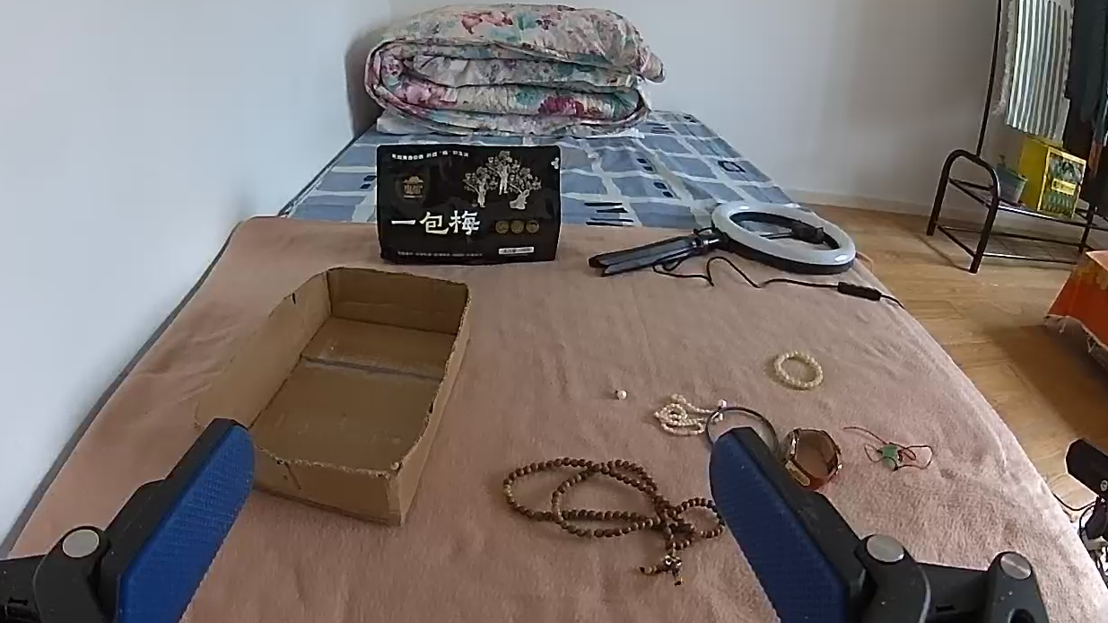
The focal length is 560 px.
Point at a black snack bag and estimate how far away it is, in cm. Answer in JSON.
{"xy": [447, 204], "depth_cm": 70.0}
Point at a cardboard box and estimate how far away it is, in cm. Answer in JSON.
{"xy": [342, 378], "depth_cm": 50.7}
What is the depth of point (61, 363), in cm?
41.6
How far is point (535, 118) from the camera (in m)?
1.354
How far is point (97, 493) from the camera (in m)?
0.357
